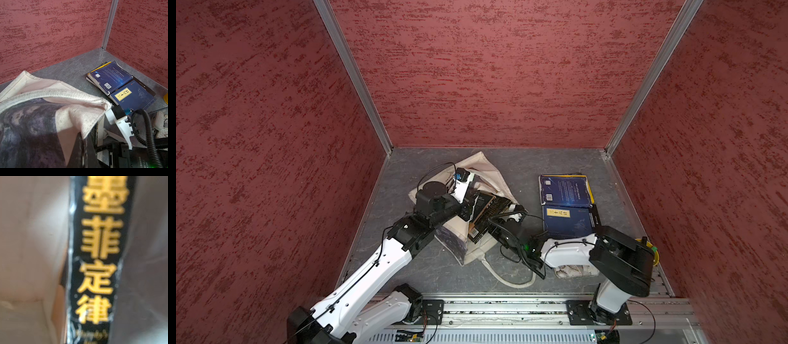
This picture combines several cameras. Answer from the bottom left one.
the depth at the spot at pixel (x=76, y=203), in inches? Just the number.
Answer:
1.8
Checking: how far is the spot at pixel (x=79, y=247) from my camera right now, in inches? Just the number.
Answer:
2.0
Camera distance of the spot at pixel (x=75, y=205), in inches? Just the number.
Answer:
1.8
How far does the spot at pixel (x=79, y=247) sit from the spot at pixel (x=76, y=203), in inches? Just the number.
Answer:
0.5
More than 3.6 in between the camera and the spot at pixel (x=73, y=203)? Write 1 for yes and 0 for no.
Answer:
0
